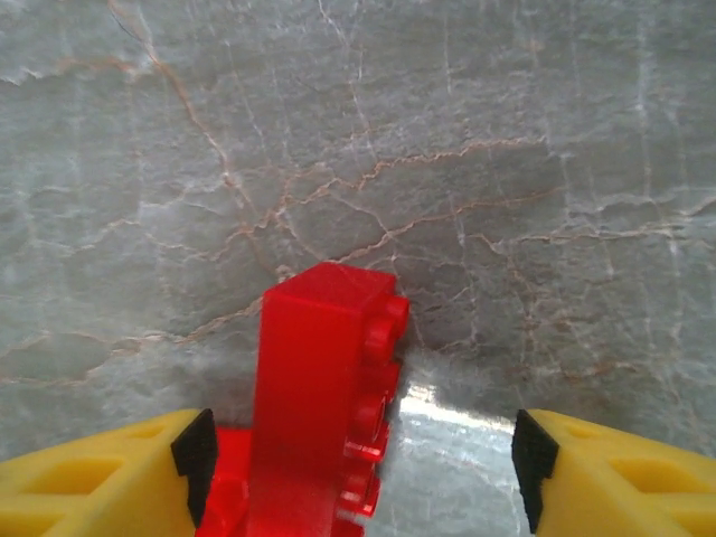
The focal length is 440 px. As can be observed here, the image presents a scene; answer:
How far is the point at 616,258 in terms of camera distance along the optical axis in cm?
9.1

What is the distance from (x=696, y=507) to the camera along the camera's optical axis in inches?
2.23

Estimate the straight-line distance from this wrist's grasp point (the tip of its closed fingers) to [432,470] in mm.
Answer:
31

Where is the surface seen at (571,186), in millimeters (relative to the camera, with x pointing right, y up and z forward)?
(44, 16, 91)

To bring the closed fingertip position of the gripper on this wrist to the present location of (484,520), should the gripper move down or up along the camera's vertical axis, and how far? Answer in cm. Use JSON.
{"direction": "down", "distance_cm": 3.0}

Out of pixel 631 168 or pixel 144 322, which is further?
pixel 144 322

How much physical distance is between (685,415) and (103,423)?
16.2cm

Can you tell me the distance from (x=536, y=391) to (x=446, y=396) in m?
0.021

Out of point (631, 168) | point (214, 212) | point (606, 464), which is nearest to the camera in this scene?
point (606, 464)

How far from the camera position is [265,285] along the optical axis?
11.5 centimetres

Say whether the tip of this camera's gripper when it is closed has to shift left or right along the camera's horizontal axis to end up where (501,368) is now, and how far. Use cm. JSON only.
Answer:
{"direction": "right", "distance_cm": 3.2}

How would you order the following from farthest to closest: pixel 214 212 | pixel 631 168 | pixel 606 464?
pixel 214 212 > pixel 631 168 > pixel 606 464

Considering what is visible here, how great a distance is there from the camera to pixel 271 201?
0.110 m

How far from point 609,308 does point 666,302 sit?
0.035 feet

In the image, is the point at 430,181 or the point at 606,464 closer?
the point at 606,464

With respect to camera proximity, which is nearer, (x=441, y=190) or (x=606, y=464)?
(x=606, y=464)

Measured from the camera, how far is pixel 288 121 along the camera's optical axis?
10.5cm

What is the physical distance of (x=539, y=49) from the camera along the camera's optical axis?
0.088 metres

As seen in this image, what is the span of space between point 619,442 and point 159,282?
0.116 metres

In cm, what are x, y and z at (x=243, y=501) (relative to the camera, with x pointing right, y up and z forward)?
(-2.9, -5.8, 10.7)

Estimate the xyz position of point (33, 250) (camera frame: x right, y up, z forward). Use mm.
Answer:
(-103, 5, 135)

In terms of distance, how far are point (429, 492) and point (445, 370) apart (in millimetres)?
35

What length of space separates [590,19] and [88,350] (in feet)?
0.523

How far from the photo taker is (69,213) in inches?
5.07

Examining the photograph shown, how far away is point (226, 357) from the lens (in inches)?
4.83

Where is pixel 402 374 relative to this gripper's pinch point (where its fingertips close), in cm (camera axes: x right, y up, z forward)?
(0.9, 0.8, 1.6)

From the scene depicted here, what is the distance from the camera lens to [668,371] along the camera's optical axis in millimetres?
92
